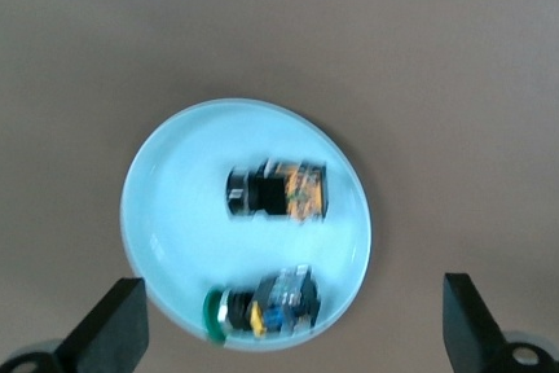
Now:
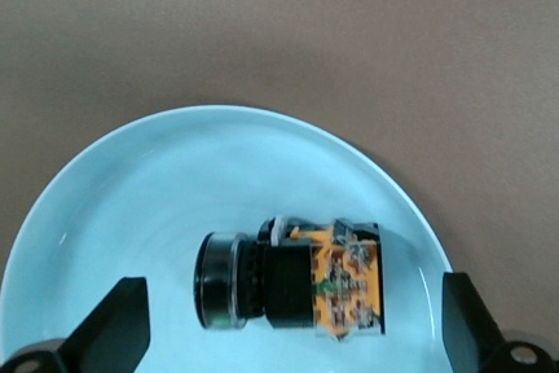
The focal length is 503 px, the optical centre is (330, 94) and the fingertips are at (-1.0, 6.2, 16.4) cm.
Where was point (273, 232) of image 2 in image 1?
[266, 168]
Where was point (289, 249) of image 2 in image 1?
[274, 180]
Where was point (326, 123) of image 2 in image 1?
[304, 109]
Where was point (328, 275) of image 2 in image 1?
[295, 189]
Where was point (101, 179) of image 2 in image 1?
[174, 137]
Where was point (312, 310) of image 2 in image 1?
[286, 208]
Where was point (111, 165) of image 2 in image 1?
[178, 129]
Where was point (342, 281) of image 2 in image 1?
[302, 194]
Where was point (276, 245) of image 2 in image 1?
[267, 175]
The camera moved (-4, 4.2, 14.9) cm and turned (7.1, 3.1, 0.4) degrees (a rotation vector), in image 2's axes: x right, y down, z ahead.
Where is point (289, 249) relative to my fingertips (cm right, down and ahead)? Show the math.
In image 1: (274, 180)
Lens distortion: small
Without the rotation = (274, 180) rotated by (-7.1, -3.1, -0.4) degrees = (245, 247)
Disparity in x = 245 - 289 = -44 px
Pixels from centre = 245 - 330 = -85 px
Depth = (focal length · move right - pixels from centre · move ahead) / disparity = (503 · (-4) - (-85) · 14.9) / (-44) = (-2012 - (-1266.5)) / (-44) = -745.5 / (-44) = 16.9 cm
Right of the camera = (x - centre x) · depth / focal length = (289 - 330) · 16.9 / 503 = -1.4 cm
Down from the camera = (y - centre y) · depth / focal length = (249 - 94) · 16.9 / 503 = 5.2 cm
From the fingertips = (right, down, depth) - fingertips = (-1.4, 5.2, 16.9) - (-1.0, 6.2, 16.4) = (-0.4, -1.0, 0.5) cm
Between the fingers? maybe
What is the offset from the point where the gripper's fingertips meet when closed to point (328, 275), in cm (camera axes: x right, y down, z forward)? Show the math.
In image 1: (295, 189)
Lens distortion: small
Without the rotation = (295, 189) rotated by (-7.1, -3.1, -0.4) degrees = (267, 257)
Disparity in x = 267 - 328 = -61 px
Pixels from centre = 267 - 330 = -63 px
Depth = (focal length · move right - pixels from centre · move ahead) / disparity = (503 · (-4) - (-63) · 14.9) / (-61) = (-2012 - (-938.7)) / (-61) = -1073.3 / (-61) = 17.6 cm
Right of the camera = (x - centre x) · depth / focal length = (328 - 330) · 17.6 / 503 = -0.1 cm
Down from the camera = (y - centre y) · depth / focal length = (275 - 94) · 17.6 / 503 = 6.3 cm
From the fingertips = (right, down, depth) - fingertips = (-0.1, 6.3, 17.6) - (-1.0, 6.2, 16.4) = (0.9, 0.1, 1.2) cm
Between the fingers? maybe
